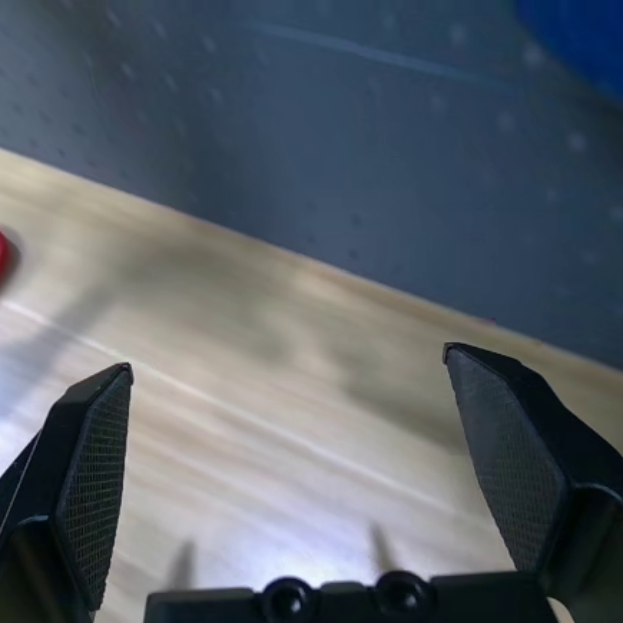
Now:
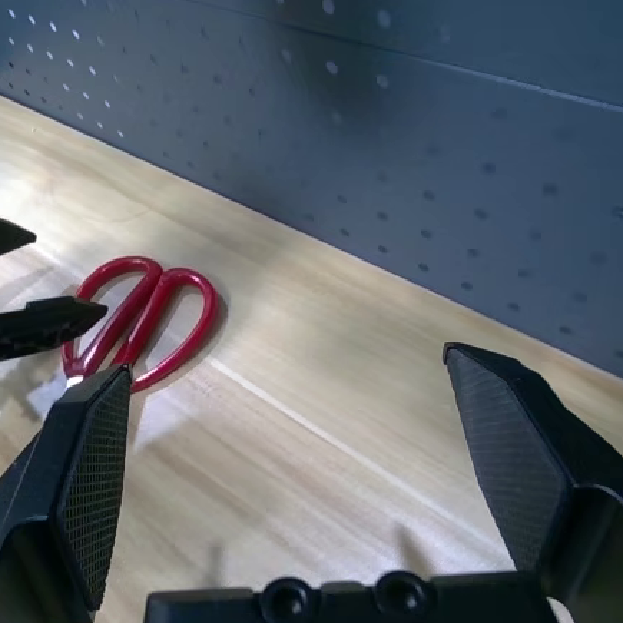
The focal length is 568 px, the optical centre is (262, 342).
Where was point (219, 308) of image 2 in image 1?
[12, 255]
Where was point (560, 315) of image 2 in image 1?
[304, 228]
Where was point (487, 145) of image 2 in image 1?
[211, 77]
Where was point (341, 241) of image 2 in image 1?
[125, 185]
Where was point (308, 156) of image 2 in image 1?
[77, 102]
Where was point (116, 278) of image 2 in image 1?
out of view
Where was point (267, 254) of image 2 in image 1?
[58, 203]
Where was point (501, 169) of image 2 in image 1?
[227, 98]
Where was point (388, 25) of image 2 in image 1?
out of view
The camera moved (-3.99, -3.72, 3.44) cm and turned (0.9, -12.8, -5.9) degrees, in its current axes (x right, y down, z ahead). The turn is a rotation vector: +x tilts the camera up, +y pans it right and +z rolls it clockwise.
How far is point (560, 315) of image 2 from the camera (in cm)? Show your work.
Match in image 1: (304, 228)
Lens distortion: small
Corrected for the turn = (304, 228) rotated by (-0.9, 12.8, 5.9) degrees = (447, 244)
Shift in x = 447 - 560 = -113 px
Pixels from centre = 447 - 262 = 185 px
Depth = (focal length * move right - pixels from centre * move ahead) / shift = (568 * (-3.99) - 185 * 3.44) / (-113) = (-2266.32 - 636.4) / (-113) = -2902.72 / (-113) = 25.7 cm
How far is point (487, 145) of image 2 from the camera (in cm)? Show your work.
Match in image 1: (211, 77)
Lens distortion: small
Corrected for the turn = (211, 77) rotated by (-0.9, 12.8, 5.9) degrees = (365, 88)
Shift in x = 365 - 487 = -122 px
Pixels from centre = 365 - 262 = 103 px
Depth = (focal length * move right - pixels from centre * move ahead) / shift = (568 * (-3.99) - 103 * 3.44) / (-122) = (-2266.32 - 354.32) / (-122) = -2620.64 / (-122) = 21.5 cm
